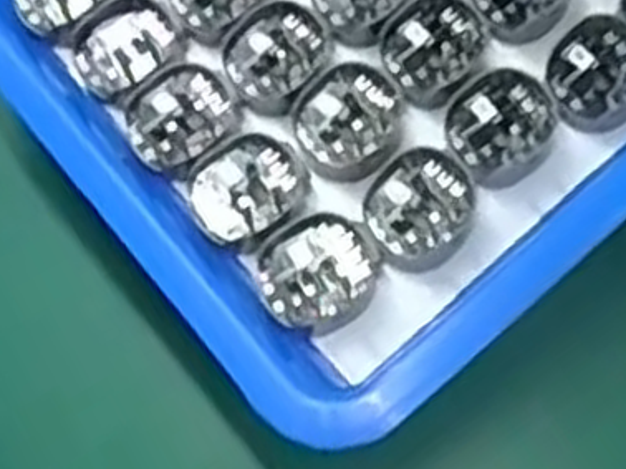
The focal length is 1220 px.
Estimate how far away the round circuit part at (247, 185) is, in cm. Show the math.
Opposite edges: (197, 225), (294, 152)
Real size ≈ 2.9 cm
Apparent size = √((294 - 197)² + (225 - 152)²) = 121 px
Depth = focal length × real size / apparent size = 1220 × 2.9 / 121 = 29.2 cm
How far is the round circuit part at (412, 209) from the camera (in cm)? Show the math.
Opposite edges: (419, 148), (419, 272)
Real size ≈ 3.0 cm
Apparent size = 272 - 148 = 124 px
Depth = focal length × real size / apparent size = 1220 × 3.0 / 124 = 29.5 cm
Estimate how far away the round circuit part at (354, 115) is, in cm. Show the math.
Opposite edges: (347, 62), (347, 182)
Real size ≈ 3.0 cm
Apparent size = 182 - 62 = 120 px
Depth = focal length × real size / apparent size = 1220 × 3.0 / 120 = 30.5 cm
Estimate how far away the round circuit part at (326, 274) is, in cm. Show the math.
Opposite edges: (255, 274), (379, 274)
Real size ≈ 2.9 cm
Apparent size = 379 - 255 = 124 px
Depth = focal length × real size / apparent size = 1220 × 2.9 / 124 = 28.5 cm
